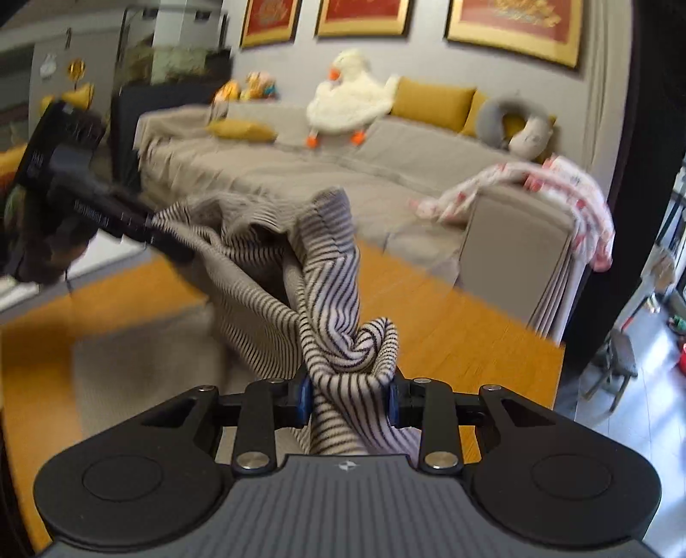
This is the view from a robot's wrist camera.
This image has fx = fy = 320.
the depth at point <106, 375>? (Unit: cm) approximately 23.4 centimeters
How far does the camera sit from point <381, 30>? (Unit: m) approximately 1.322 meters
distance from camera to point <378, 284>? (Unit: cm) approximately 44.9 centimeters
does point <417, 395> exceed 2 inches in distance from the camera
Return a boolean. true
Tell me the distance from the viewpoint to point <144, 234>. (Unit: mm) approximately 222 millimeters
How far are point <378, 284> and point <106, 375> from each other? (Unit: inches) approximately 14.2 inches
